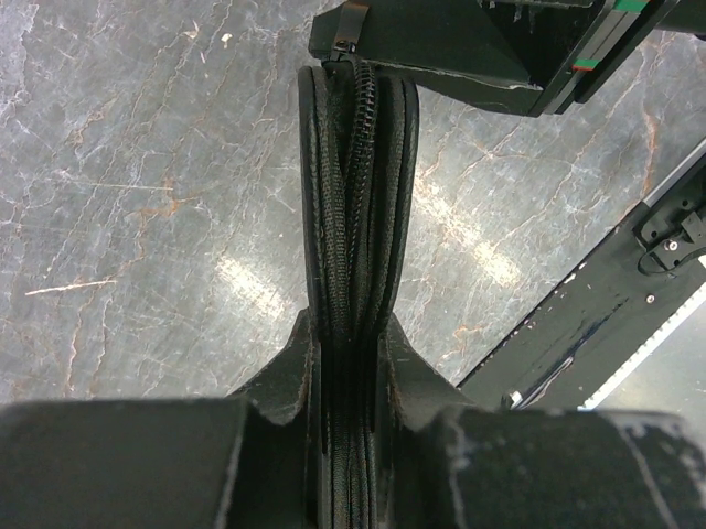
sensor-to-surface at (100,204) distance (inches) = 13
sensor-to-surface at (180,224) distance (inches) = 14
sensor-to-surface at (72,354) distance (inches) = 14
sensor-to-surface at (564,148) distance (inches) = 15
